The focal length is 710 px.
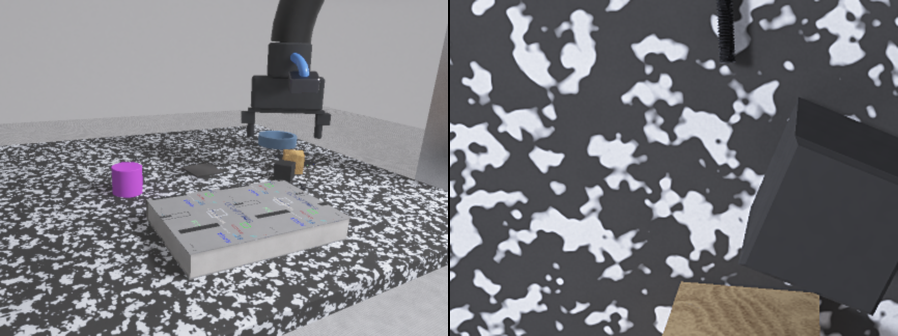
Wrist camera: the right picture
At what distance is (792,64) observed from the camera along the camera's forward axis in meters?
0.166

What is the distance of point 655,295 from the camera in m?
0.195

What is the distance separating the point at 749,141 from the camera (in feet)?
0.573

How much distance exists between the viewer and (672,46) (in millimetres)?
170

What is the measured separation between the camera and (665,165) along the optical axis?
0.181 metres

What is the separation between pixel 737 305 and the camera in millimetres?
181

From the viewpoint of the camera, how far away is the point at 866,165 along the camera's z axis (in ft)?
0.457
